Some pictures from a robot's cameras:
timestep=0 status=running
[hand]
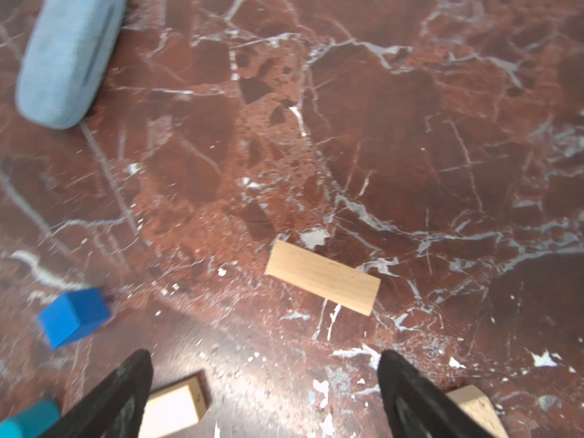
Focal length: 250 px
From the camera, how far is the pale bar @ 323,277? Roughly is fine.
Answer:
Roughly 0.17 metres
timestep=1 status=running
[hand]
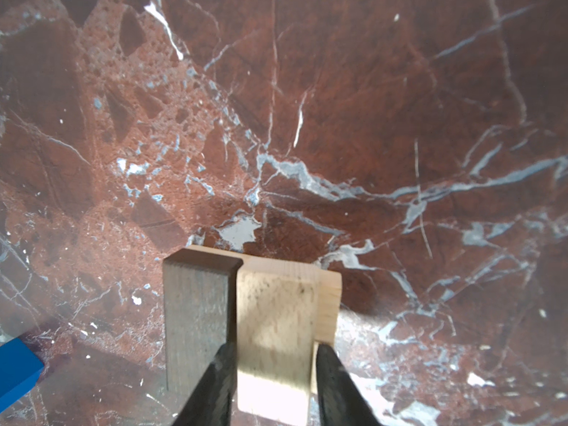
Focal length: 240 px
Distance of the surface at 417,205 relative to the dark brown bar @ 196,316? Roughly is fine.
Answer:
Roughly 0.10 metres
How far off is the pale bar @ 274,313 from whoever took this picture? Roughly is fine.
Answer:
Roughly 0.09 metres
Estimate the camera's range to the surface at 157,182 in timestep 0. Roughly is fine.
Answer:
Roughly 0.21 metres
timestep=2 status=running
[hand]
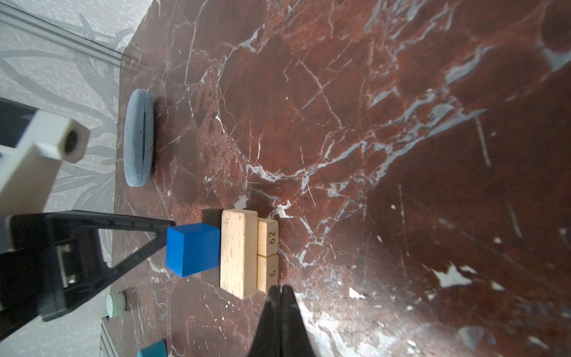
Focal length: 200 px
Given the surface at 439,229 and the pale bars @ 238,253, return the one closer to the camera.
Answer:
The surface at 439,229
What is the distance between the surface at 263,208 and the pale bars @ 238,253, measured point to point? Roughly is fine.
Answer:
Roughly 0.04 metres
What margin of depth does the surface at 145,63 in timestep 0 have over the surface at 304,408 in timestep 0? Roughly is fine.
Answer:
Roughly 0.05 metres
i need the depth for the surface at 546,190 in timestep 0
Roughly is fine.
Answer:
Roughly 0.19 metres
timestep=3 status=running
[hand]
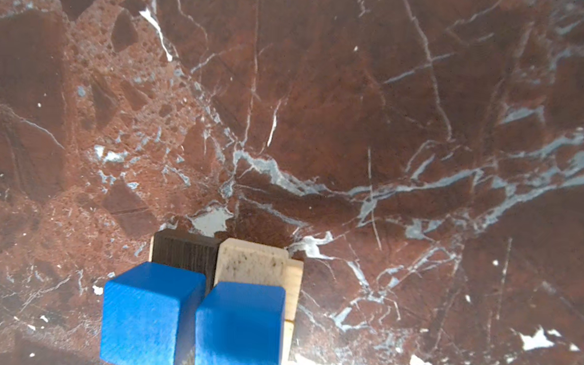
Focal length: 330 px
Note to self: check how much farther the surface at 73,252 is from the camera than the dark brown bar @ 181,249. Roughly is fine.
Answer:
Roughly 0.03 metres
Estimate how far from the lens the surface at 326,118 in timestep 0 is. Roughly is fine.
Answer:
Roughly 0.20 metres
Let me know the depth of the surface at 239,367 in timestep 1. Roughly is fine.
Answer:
Roughly 0.10 metres
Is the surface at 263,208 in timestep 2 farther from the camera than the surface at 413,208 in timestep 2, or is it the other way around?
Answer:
The surface at 263,208 in timestep 2
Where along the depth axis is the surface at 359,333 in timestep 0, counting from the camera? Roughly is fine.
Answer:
Roughly 0.18 metres
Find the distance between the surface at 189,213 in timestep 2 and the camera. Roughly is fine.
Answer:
Roughly 0.26 metres
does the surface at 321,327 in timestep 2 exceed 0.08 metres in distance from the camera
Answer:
Yes
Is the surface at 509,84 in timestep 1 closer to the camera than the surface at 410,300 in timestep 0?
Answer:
Yes
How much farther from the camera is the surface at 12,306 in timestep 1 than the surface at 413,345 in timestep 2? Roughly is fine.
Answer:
0.06 metres
